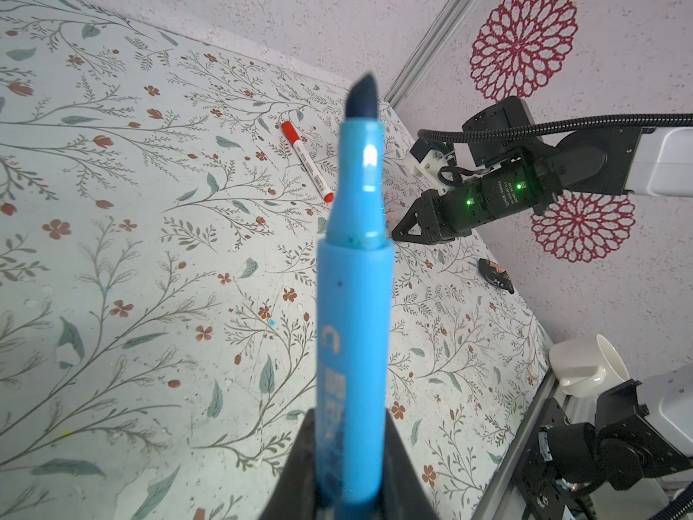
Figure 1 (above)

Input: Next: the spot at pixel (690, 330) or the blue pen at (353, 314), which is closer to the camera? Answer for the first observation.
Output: The blue pen at (353, 314)
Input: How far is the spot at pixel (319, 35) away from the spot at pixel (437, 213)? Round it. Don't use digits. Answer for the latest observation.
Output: Forty-seven centimetres
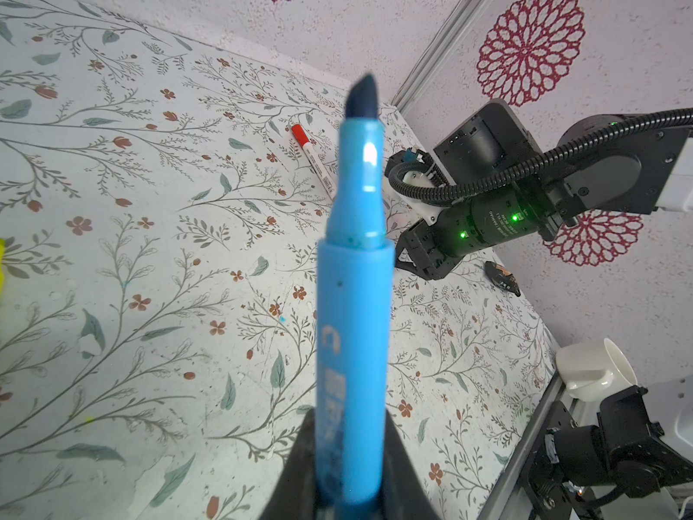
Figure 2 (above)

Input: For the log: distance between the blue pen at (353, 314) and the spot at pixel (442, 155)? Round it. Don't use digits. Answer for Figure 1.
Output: Forty-one centimetres
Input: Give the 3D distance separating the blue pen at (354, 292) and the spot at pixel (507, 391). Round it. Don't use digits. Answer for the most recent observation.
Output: Forty-nine centimetres
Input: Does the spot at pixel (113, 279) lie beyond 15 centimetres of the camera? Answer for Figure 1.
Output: Yes
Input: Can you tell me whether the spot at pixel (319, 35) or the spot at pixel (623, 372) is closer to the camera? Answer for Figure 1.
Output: The spot at pixel (623, 372)
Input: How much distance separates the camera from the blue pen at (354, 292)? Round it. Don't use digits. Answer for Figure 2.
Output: Five centimetres
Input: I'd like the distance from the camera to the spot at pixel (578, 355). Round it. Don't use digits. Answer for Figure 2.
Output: Fifty-three centimetres
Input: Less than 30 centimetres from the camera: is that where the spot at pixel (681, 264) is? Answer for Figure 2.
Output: No
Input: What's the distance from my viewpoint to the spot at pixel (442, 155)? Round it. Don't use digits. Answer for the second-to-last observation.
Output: Forty-one centimetres
